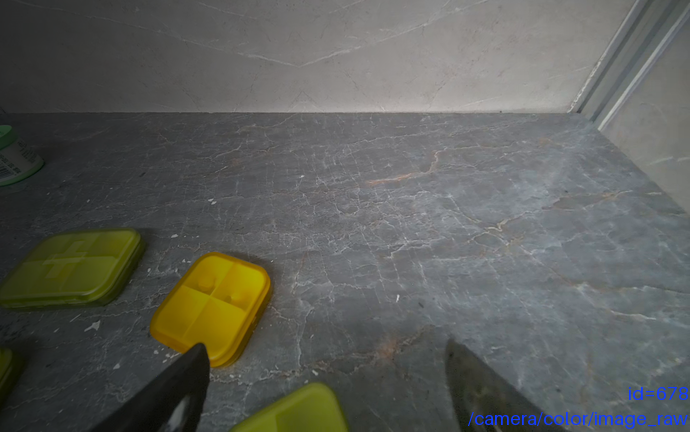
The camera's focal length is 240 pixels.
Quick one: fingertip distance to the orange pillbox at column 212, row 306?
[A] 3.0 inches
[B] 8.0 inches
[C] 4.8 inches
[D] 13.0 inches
[C] 4.8 inches
